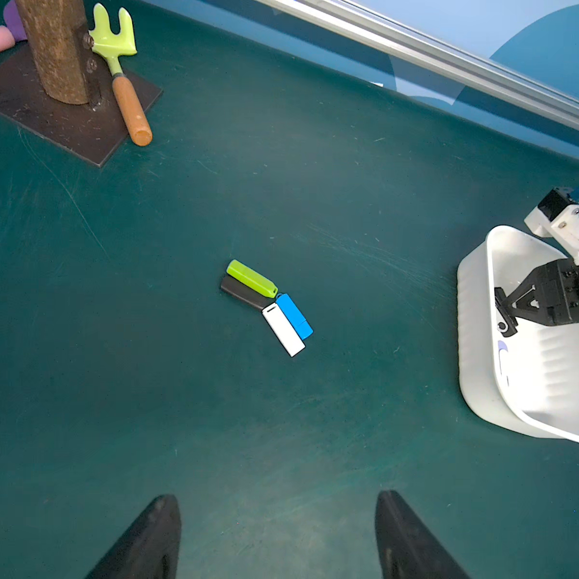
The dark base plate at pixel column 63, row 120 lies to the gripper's left.
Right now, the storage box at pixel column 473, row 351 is 33.8 centimetres from the gripper tips.
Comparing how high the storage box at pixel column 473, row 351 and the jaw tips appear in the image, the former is higher.
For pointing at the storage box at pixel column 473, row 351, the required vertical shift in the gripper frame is down.
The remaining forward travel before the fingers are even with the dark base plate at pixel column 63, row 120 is 32.8 centimetres.
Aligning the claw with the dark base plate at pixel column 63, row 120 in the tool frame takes 23.2 centimetres to the left and 9.4 centimetres up.
